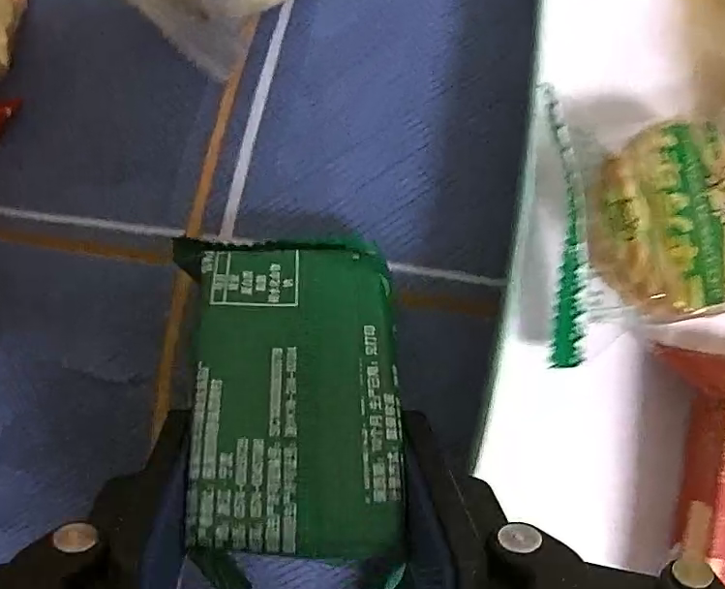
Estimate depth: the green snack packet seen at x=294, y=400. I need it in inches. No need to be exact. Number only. 4
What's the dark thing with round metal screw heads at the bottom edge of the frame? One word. Gripper
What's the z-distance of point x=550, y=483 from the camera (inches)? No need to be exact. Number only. 5
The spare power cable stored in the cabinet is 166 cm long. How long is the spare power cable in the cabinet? 166 cm
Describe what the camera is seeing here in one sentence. A black gripper is around a green packet with pale printed text, over a blue surface with crossing white and orange lines, with a white area holding more wrapped items on the right.
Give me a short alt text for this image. Gripper at a green printed packet
